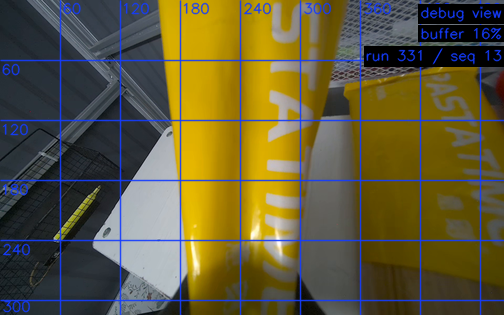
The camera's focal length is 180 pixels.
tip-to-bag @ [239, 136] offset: left: 0.0 in, up: 2.6 in and back: 0.3 in
